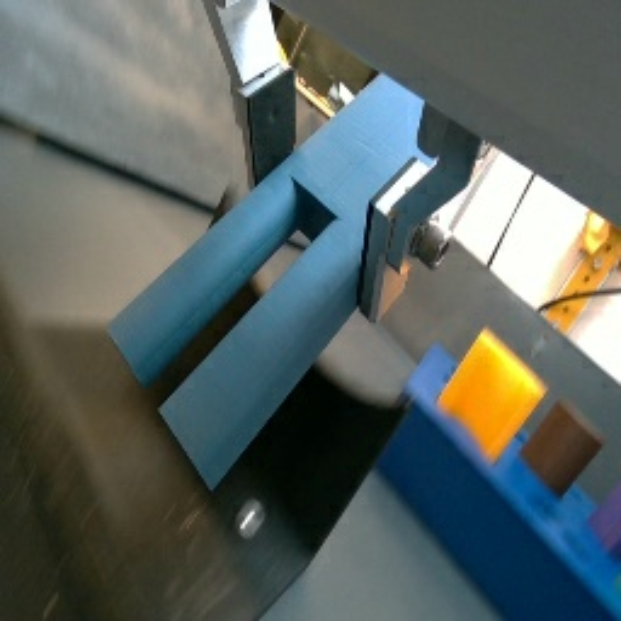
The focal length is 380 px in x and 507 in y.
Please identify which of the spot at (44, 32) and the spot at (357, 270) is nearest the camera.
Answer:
spot at (357, 270)
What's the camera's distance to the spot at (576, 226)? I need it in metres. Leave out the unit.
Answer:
0.56
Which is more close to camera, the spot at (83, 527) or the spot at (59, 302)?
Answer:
spot at (83, 527)
